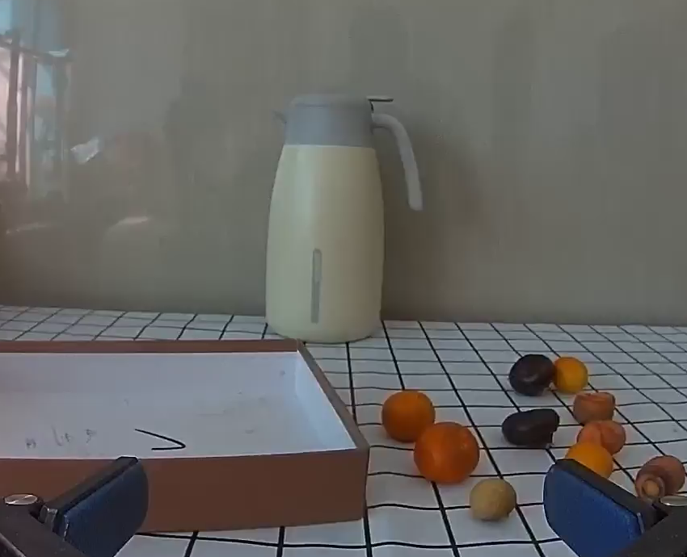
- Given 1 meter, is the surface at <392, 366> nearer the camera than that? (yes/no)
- yes
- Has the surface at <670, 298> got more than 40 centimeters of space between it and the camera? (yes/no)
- yes
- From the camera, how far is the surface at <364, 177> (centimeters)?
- ~65.8 centimeters
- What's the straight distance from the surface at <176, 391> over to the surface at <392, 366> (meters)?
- ~0.224 meters
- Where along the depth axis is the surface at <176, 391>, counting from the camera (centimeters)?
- ~49.6 centimeters
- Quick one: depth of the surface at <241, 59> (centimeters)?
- ~75.4 centimeters
